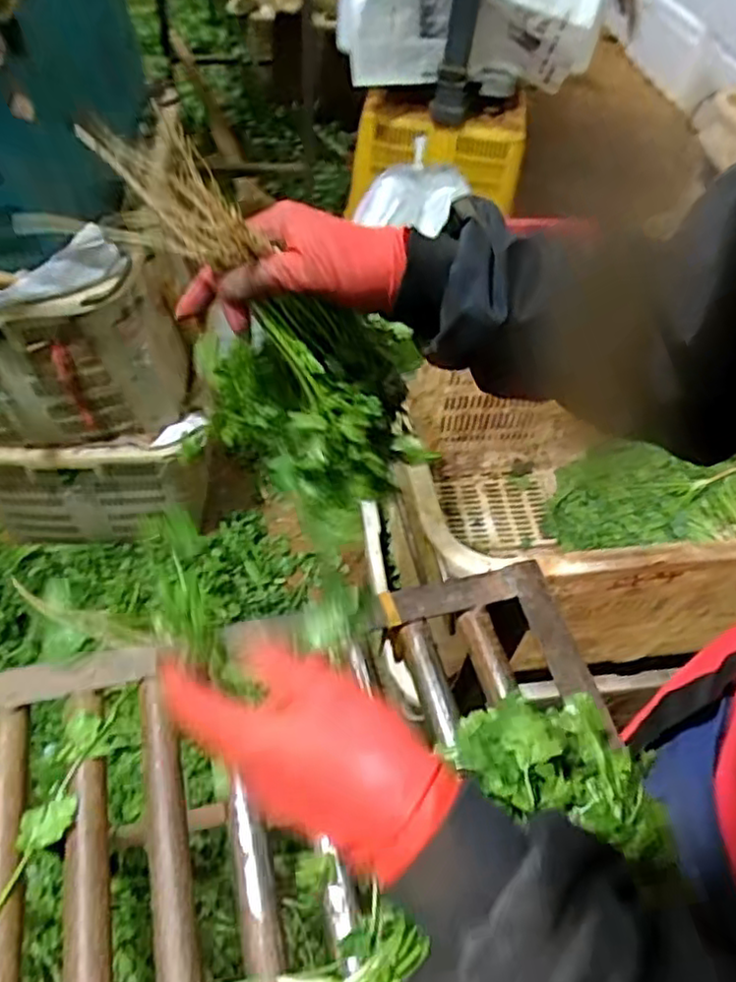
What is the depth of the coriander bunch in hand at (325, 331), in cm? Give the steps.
Edges: (90, 119), (403, 455)
Actual span ≈ 30.5 cm
Span in the image = √((403 - 90)² + (455 - 119)²) = 459 px
Focal length ≈ 670 px
Depth = focal length × actual span / span in the image = 670 × 30.5 / 459 = 44.5 cm
